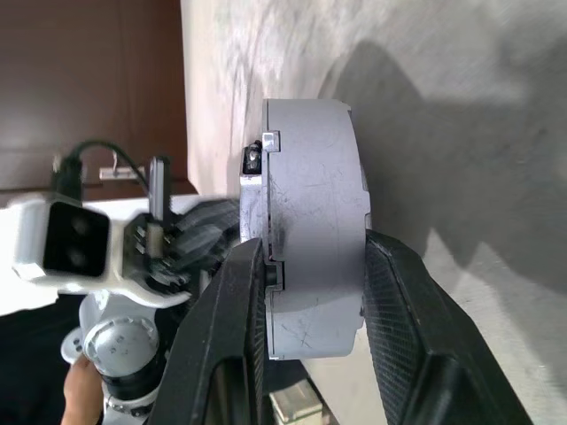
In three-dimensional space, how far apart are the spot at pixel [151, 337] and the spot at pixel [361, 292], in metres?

approx. 0.290 m

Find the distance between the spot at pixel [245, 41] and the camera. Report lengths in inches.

approx. 11.2 in

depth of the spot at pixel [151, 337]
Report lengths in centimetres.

approx. 32.7 cm

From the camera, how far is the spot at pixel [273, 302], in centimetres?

approx. 9.5 cm

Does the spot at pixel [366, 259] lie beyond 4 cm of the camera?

yes

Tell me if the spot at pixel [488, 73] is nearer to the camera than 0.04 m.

no

